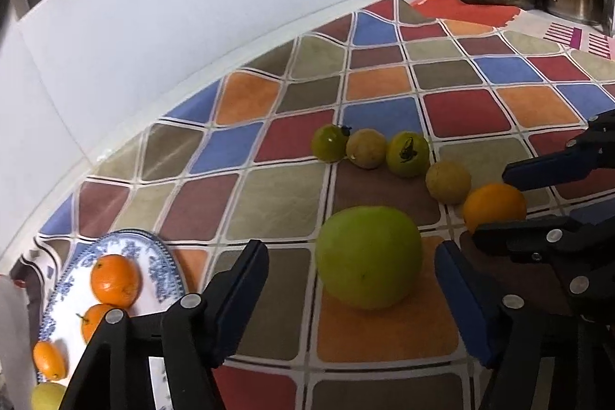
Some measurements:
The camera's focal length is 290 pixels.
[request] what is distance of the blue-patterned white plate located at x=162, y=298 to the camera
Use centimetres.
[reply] The blue-patterned white plate located at x=162, y=298 sits about 14 centimetres away.
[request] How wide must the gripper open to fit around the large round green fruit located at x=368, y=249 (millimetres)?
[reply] Maybe 46 millimetres.
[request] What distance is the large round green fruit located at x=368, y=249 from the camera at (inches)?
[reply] 4 inches from the camera.
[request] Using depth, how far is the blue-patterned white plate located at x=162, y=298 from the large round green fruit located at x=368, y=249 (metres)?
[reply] Estimated: 0.14 metres.
